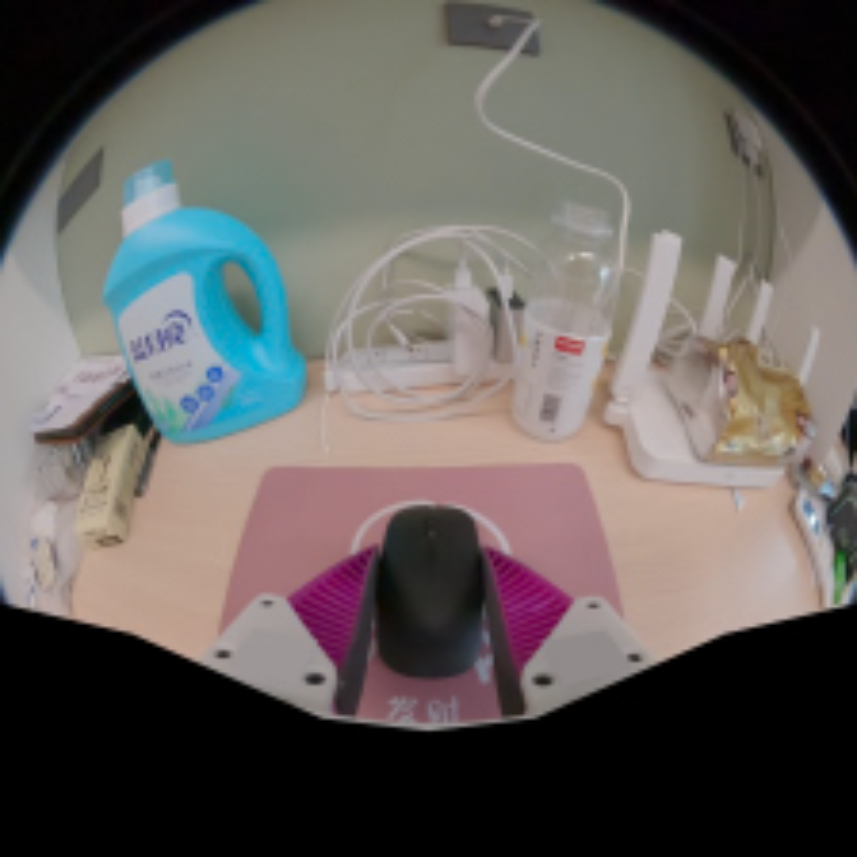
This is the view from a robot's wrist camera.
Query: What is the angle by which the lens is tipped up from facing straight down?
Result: approximately 45°
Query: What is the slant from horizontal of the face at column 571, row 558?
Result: approximately 0°
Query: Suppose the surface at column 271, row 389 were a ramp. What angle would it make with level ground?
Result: approximately 85°
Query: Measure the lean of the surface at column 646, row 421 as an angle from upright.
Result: approximately 86°
